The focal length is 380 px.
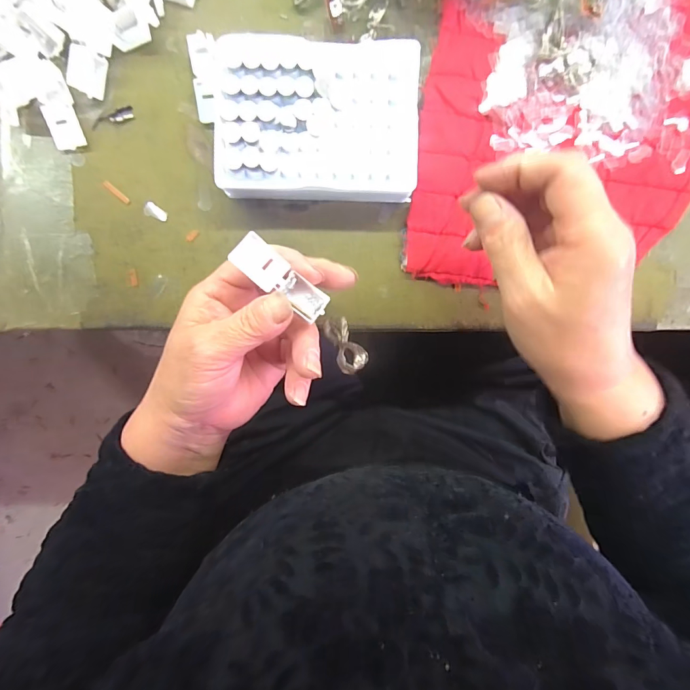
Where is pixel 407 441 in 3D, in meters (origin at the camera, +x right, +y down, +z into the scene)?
(0.061, 0.094, 0.367)

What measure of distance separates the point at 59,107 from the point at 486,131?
0.998ft

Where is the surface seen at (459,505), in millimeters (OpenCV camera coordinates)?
(60, 84, 196)

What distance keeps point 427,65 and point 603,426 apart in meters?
0.263

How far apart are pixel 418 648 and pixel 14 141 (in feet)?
1.317

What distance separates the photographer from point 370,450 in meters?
0.358

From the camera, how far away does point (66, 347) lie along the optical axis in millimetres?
1033

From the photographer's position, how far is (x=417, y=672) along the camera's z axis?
0.470ft

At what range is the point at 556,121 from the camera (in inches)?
10.60

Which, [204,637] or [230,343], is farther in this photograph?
[230,343]

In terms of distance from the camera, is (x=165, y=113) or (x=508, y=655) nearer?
(x=508, y=655)

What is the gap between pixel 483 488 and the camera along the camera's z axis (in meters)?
0.210

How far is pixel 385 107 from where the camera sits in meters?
0.247

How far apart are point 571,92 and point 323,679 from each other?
0.373 m

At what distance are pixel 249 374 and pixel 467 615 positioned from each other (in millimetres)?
169

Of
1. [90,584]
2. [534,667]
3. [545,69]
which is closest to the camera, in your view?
[534,667]

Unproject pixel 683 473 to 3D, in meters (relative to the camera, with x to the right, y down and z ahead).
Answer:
(0.183, 0.070, 0.203)

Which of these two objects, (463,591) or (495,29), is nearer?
(463,591)

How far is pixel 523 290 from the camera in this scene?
0.602ft

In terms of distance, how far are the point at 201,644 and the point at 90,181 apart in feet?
0.982

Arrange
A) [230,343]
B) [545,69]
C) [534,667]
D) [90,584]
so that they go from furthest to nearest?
[545,69] > [90,584] > [230,343] > [534,667]

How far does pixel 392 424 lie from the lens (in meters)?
0.376

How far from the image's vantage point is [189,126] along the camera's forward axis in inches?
10.79
